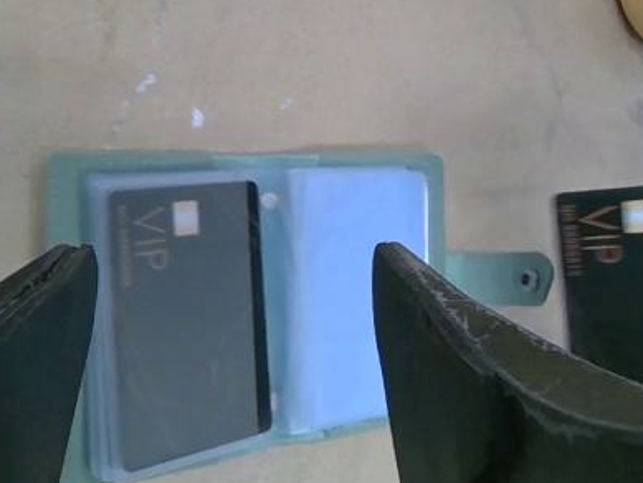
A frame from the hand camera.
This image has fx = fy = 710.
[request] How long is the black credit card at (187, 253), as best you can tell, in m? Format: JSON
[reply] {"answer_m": 0.084}
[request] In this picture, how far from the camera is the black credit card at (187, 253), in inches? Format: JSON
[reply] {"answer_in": 9.0}
